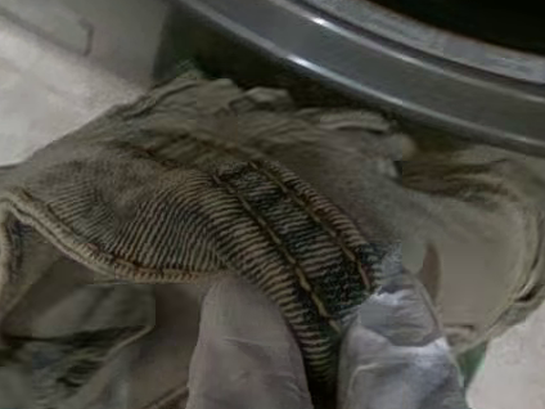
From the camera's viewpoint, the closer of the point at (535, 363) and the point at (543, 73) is the point at (543, 73).
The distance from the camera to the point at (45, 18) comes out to 70.9 cm.
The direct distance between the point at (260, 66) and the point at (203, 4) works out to 7.4 cm.
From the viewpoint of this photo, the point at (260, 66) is 58.7 cm away.
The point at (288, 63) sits 54.8 cm from the camera.
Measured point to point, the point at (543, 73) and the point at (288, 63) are 15.6 cm apart.
